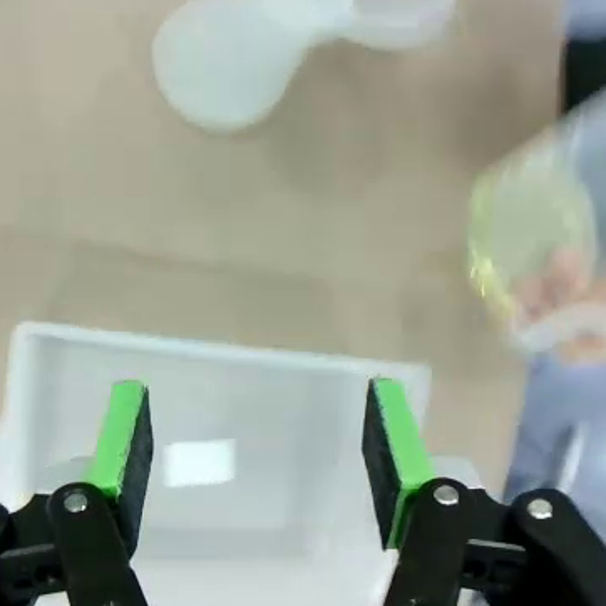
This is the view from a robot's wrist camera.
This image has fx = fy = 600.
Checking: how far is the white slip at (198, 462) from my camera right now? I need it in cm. I'd say 45.0 cm.
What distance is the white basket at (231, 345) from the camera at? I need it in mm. Its depth is about 456 mm.
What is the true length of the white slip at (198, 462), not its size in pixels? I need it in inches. I'd put the white slip at (198, 462) at 2.2 in.
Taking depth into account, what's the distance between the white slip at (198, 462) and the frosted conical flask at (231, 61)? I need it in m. Approximately 0.309 m.
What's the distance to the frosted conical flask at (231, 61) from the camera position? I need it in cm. I'd estimate 44.4 cm.
